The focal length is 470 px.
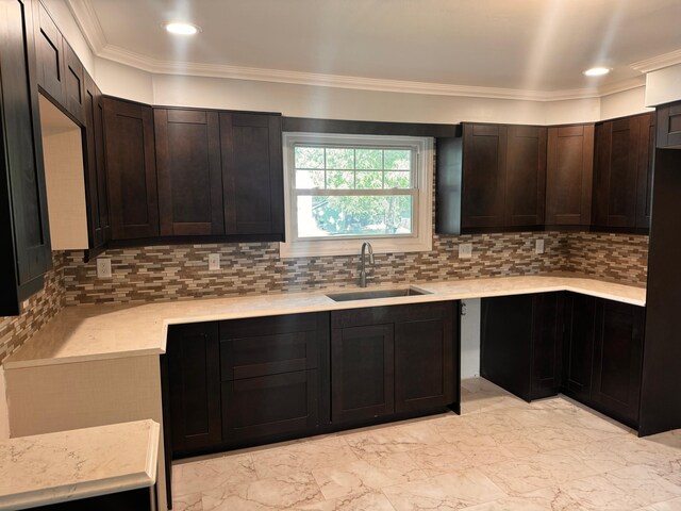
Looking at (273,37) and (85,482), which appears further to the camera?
(273,37)

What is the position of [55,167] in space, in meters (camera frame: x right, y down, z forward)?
(-1.25, -0.39, 2.08)

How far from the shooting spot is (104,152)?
8.25 feet

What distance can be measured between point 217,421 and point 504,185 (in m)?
2.62

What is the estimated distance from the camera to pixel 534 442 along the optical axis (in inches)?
116

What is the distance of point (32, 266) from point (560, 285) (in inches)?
131

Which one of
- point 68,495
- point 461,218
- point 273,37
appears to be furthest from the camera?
point 461,218

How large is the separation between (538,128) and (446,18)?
179 centimetres

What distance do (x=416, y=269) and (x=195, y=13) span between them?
2.39m

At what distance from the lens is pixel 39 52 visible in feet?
4.69

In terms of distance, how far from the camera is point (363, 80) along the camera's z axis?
3.26 m

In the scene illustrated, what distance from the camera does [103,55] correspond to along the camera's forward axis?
2.55 metres

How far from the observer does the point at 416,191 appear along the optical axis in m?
3.75

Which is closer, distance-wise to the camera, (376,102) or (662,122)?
(662,122)

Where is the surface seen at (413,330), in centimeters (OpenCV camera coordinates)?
(49, 50, 315)

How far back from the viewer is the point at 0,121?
3.50 feet

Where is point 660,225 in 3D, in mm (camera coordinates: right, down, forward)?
(1991, -189, 2941)

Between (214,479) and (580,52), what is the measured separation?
124 inches

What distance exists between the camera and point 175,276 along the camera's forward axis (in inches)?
124

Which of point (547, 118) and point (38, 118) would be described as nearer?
point (38, 118)

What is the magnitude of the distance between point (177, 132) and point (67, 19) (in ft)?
3.01

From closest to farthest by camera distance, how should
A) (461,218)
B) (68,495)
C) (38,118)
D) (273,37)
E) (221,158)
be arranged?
(68,495), (38,118), (273,37), (221,158), (461,218)

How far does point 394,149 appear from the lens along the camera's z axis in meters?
3.69
